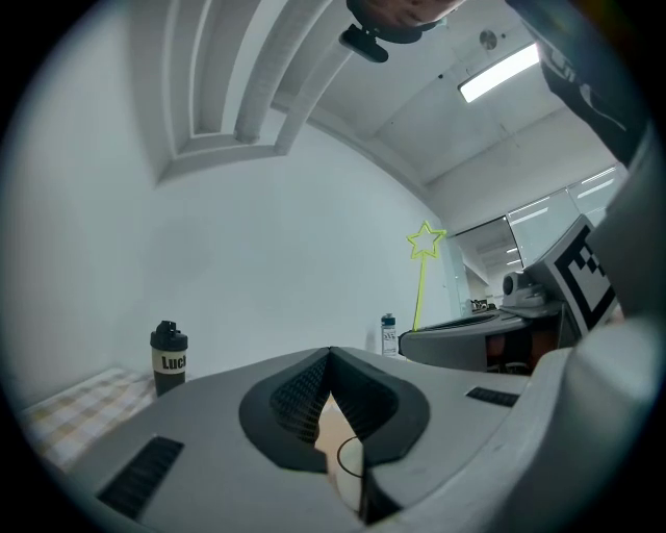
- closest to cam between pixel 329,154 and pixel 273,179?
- Pixel 273,179.
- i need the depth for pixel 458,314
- 5.4 ft.
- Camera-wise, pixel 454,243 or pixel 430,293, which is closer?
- Pixel 430,293.
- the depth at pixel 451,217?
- 7.7 ft.
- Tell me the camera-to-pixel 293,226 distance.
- 2.3 ft.
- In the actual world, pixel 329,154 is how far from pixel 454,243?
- 7.6 ft.
